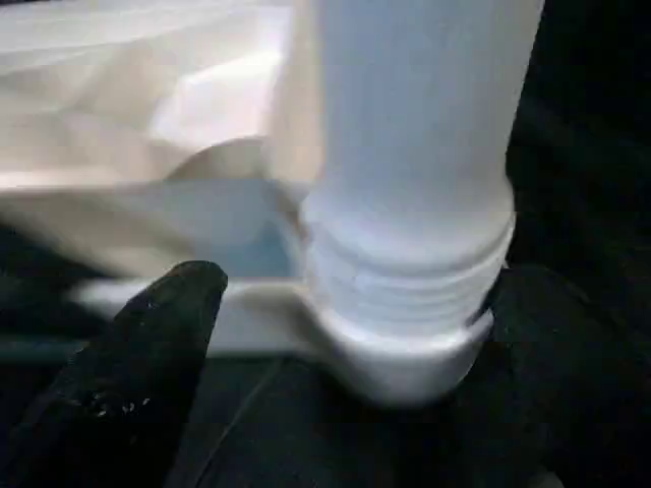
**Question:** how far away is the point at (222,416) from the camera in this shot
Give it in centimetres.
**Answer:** 14.0

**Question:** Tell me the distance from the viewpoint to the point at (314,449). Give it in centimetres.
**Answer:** 12.1

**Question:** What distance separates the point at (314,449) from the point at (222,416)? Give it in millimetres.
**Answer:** 38

